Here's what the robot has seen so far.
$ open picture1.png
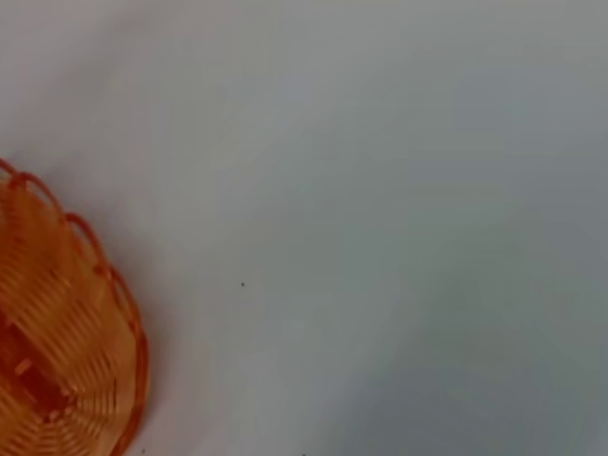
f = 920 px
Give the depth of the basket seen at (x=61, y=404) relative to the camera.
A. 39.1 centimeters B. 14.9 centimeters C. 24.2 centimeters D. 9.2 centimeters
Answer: A. 39.1 centimeters
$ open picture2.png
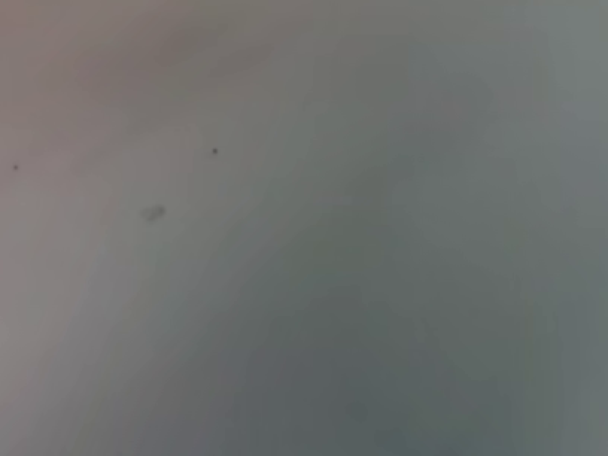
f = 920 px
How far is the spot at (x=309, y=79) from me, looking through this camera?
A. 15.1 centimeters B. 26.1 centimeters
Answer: B. 26.1 centimeters
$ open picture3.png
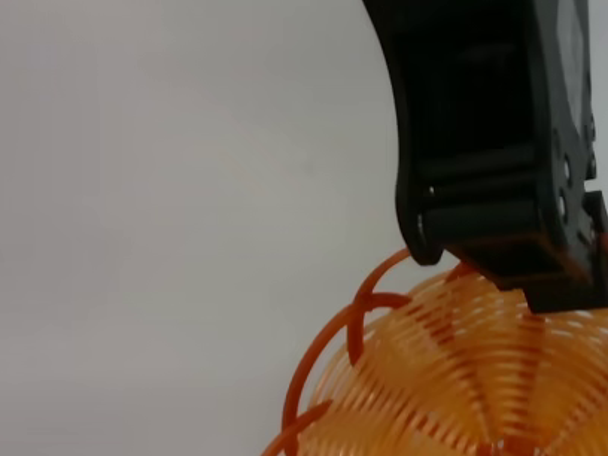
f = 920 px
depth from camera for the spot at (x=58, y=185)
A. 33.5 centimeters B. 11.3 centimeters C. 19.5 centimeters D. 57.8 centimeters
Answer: A. 33.5 centimeters
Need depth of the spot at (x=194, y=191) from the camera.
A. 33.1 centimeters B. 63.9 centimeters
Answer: A. 33.1 centimeters
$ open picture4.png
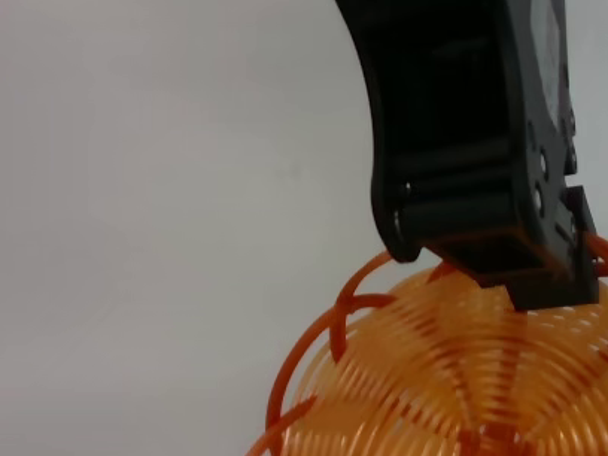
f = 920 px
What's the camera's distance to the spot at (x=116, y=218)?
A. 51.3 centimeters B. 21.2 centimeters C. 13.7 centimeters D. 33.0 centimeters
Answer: D. 33.0 centimeters
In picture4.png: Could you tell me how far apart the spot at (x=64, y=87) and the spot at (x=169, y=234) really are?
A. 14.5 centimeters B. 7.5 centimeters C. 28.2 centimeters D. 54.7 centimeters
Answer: B. 7.5 centimeters
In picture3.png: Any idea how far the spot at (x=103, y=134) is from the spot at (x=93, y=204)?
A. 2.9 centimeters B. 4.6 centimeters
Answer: A. 2.9 centimeters
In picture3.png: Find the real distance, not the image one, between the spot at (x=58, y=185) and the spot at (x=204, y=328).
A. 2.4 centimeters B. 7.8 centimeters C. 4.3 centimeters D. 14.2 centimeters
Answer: B. 7.8 centimeters
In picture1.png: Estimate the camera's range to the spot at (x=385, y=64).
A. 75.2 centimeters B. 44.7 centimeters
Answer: B. 44.7 centimeters
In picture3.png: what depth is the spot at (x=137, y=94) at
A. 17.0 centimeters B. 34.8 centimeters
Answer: B. 34.8 centimeters
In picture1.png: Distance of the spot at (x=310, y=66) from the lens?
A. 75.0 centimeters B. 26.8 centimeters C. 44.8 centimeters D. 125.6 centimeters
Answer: C. 44.8 centimeters
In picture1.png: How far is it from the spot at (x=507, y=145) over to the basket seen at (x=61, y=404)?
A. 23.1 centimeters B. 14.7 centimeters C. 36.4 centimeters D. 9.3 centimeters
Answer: A. 23.1 centimeters
